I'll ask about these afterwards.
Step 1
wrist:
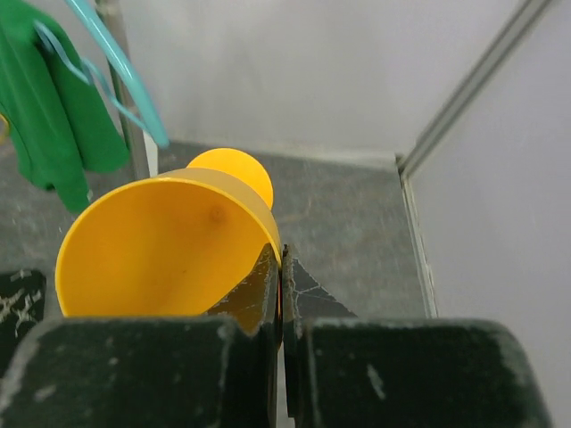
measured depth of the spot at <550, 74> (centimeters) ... 47.0
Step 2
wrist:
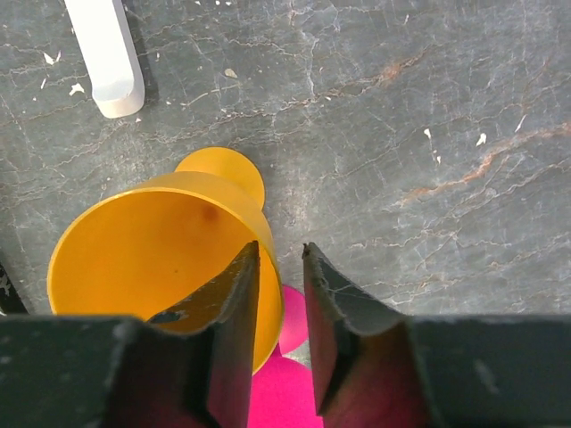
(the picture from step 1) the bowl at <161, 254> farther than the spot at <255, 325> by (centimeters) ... 10.3
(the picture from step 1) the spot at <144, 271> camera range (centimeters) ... 16.2
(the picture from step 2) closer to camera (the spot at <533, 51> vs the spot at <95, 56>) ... spot at <95, 56>
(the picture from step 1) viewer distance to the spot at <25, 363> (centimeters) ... 3.3
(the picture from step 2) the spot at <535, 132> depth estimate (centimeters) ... 28.6
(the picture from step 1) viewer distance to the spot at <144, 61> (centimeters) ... 55.9
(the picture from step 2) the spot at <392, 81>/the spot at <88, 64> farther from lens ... spot at <392, 81>
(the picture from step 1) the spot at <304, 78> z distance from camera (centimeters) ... 60.4
